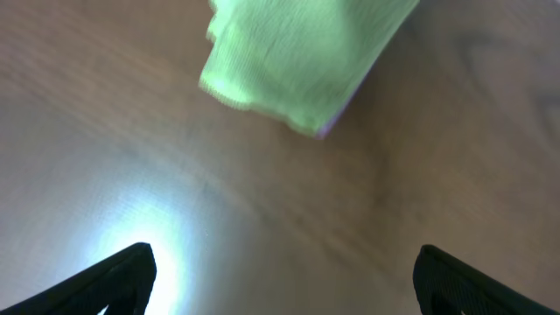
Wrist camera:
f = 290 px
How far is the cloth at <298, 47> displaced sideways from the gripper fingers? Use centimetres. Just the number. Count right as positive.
1.2
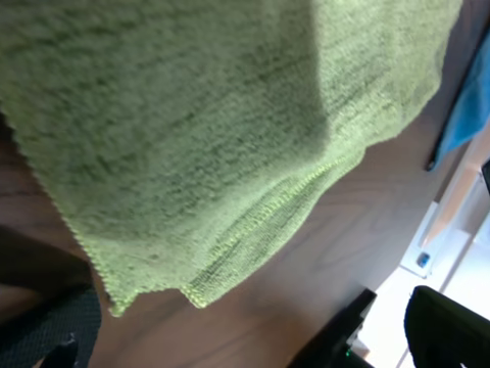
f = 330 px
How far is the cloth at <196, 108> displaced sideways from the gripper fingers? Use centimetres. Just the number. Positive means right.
-1.1
